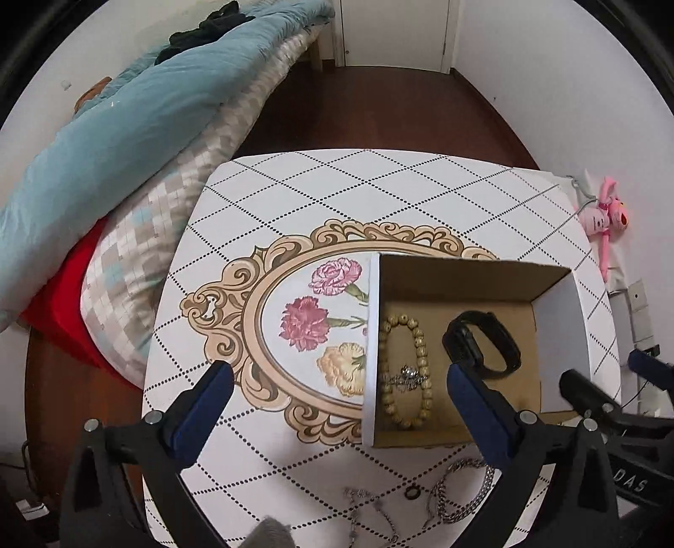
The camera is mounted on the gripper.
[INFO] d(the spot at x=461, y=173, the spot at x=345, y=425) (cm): 32
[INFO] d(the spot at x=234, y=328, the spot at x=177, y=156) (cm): 32
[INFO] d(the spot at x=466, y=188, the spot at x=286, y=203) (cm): 22
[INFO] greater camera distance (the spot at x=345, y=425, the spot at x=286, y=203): spot at x=286, y=203
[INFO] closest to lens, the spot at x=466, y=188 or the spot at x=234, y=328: spot at x=234, y=328
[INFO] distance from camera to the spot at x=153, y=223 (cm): 28
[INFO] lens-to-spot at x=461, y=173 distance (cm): 29
